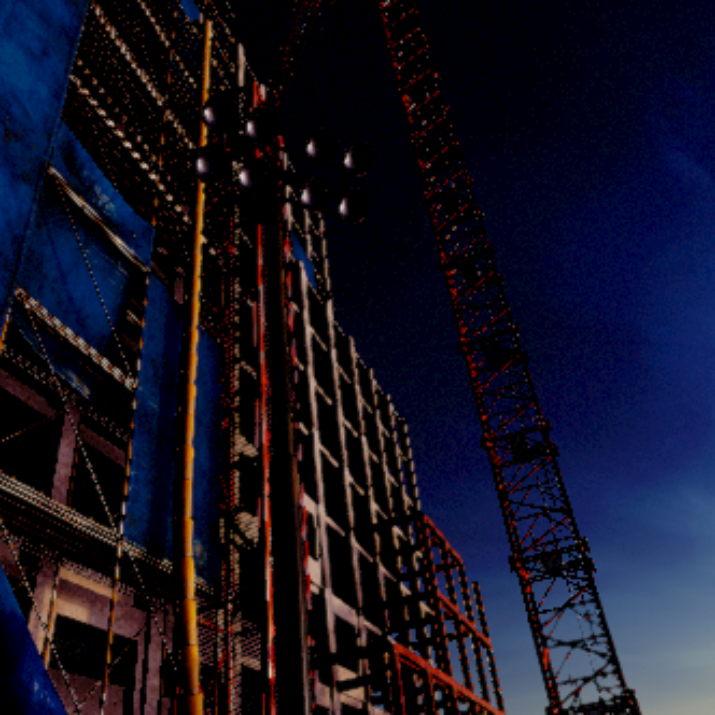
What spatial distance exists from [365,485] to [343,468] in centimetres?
406

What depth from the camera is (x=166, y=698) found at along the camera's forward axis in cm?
2422

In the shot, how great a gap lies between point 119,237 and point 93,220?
34.6 inches

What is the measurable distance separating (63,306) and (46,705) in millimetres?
8839

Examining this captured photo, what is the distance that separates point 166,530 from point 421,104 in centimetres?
3209

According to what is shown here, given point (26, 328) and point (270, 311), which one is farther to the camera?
point (26, 328)

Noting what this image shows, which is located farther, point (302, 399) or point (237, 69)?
point (237, 69)

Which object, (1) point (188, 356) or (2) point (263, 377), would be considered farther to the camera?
(2) point (263, 377)

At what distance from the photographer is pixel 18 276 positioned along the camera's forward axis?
14586mm

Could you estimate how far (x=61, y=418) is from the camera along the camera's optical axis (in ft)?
56.9

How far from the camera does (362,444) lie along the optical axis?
140 feet

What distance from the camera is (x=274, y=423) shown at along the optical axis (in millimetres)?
8921

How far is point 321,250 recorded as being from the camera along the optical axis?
216 ft

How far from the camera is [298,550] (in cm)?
787

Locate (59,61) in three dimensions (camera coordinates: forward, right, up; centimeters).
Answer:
(1882, -780, 777)

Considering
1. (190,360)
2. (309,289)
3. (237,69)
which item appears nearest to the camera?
(190,360)

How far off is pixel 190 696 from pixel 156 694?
3.90 metres

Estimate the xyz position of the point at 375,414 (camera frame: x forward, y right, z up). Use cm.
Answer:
(4832, 134, -404)

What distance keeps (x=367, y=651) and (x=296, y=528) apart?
17807mm

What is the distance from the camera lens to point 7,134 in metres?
15.7

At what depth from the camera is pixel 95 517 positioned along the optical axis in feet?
71.1

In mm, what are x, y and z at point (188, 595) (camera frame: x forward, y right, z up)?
(15440, -3704, -5265)

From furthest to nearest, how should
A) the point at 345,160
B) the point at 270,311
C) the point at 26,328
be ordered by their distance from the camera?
1. the point at 26,328
2. the point at 345,160
3. the point at 270,311
